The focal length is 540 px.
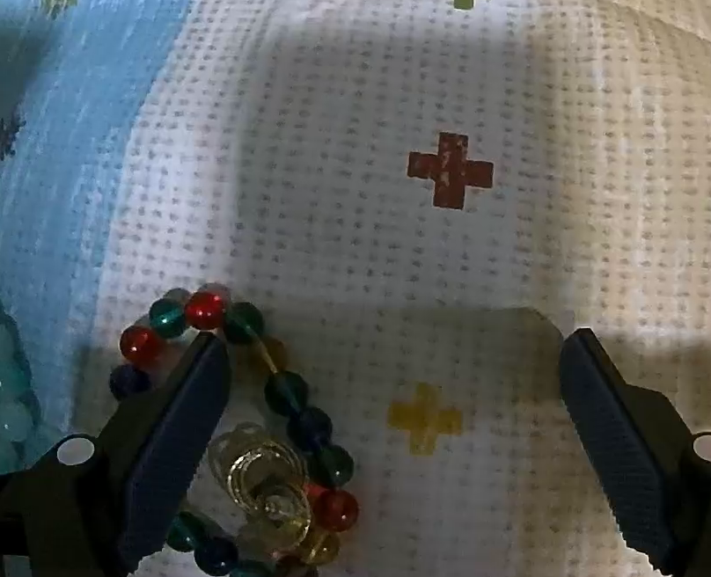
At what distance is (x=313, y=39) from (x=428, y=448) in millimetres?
109

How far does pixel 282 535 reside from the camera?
10.8cm

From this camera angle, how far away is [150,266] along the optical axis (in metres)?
0.126

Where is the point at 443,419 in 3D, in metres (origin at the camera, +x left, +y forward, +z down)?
(-0.018, 0.112, 0.028)

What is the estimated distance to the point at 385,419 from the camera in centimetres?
11.3

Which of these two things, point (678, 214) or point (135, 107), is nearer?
point (678, 214)

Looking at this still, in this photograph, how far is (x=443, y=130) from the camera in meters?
0.127

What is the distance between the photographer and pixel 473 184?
123 mm

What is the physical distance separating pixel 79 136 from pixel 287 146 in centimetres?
6.4

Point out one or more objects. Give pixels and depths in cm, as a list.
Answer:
- striped cloth (582, 56): 12.9 cm

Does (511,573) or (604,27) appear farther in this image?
(604,27)

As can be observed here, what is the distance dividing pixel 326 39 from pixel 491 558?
0.136m

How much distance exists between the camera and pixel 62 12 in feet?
0.505

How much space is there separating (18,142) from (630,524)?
0.599 feet

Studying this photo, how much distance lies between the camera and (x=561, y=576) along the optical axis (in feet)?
0.330

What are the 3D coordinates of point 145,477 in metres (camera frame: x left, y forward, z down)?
(0.033, 0.077, 0.030)

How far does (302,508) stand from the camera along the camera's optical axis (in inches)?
4.28
